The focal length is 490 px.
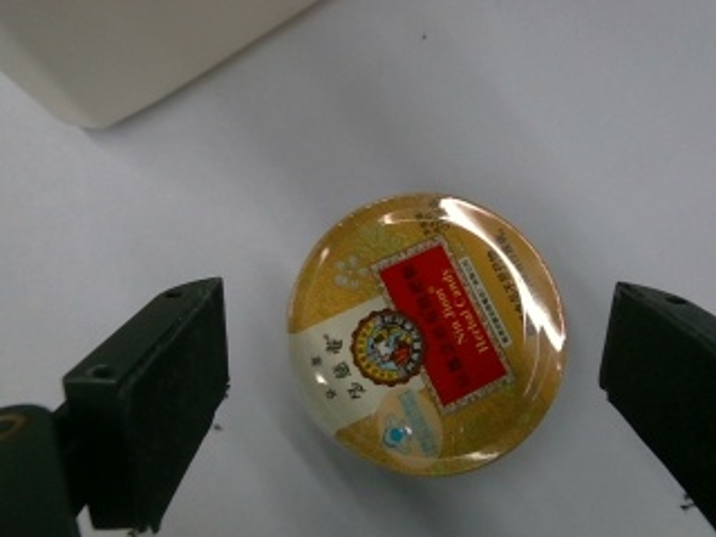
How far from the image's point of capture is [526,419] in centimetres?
11.8

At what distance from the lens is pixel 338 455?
0.448ft

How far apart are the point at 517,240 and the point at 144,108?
121 mm

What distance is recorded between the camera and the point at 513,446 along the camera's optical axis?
0.12 m

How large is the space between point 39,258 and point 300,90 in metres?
0.10

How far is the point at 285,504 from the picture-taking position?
0.436ft

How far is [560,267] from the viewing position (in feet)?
0.51

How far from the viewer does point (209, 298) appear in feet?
0.29

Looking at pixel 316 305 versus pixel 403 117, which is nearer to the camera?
pixel 316 305

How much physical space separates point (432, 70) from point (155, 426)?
14.4 centimetres

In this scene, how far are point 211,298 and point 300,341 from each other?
35 millimetres

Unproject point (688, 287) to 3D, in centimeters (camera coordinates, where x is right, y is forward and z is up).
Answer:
(10.9, 15.7, -0.6)

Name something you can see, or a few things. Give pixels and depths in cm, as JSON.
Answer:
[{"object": "round golden tin", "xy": [428, 336], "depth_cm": 12.1}]

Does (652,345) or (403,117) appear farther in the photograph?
(403,117)

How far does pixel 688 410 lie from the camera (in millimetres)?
73

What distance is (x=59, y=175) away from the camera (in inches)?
5.83

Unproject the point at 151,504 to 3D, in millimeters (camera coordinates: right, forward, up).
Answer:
(-29, 68, -33)

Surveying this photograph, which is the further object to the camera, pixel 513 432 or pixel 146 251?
pixel 146 251
